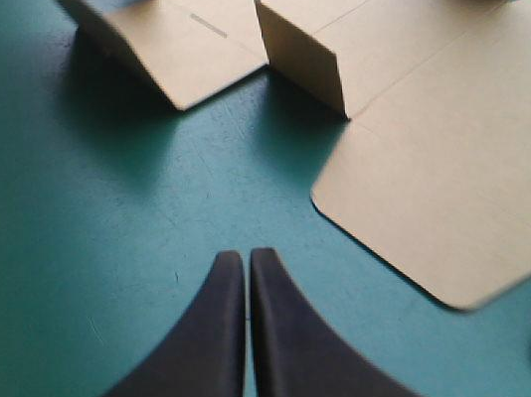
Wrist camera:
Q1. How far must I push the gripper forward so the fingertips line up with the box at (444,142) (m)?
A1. I'd say 0.284 meters.

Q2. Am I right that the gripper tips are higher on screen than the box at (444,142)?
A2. No.

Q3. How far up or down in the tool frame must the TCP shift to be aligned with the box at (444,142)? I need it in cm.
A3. The gripper should go 6.2 centimeters down.

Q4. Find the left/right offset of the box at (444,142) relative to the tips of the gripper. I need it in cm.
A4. My estimate is 16.9 centimeters right.

